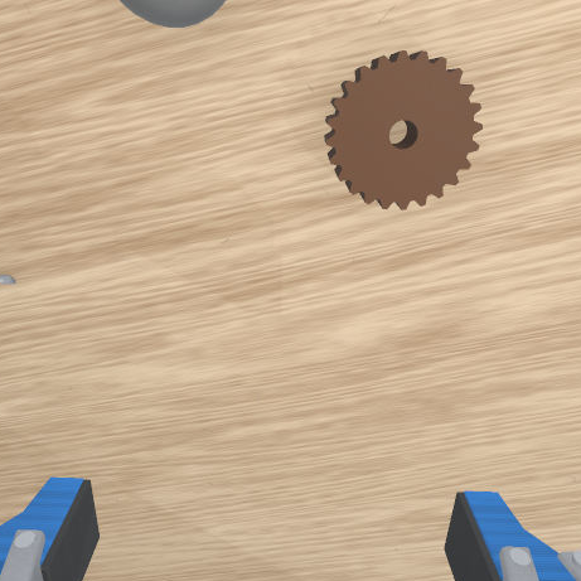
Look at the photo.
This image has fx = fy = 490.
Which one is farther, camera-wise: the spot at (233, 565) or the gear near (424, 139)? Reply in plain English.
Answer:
It would be the spot at (233, 565).
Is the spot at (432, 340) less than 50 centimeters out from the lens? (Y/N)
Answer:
Y
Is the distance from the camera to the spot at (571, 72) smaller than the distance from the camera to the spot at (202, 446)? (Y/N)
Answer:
Y
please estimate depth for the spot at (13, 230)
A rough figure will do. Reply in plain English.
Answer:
I'd say 18 centimeters.
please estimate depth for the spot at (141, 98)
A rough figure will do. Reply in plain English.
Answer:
Around 17 centimeters.
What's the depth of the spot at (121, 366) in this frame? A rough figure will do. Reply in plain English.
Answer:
I'd estimate 21 centimeters.
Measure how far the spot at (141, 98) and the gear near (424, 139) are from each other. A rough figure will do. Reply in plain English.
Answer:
Roughly 10 centimeters in a straight line.
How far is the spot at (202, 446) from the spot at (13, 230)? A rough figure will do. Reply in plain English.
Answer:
Straight line: 12 centimeters.
